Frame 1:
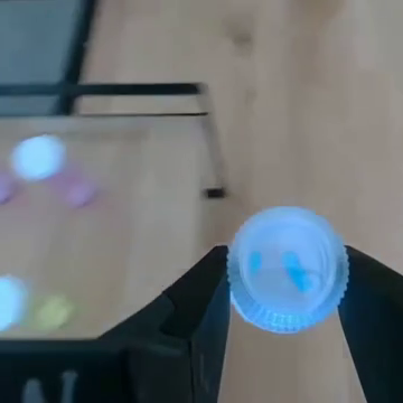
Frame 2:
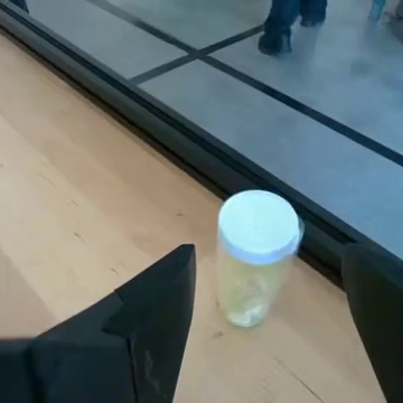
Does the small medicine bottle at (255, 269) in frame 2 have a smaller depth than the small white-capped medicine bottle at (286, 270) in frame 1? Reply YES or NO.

NO

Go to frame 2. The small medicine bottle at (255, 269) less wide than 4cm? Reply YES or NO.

YES

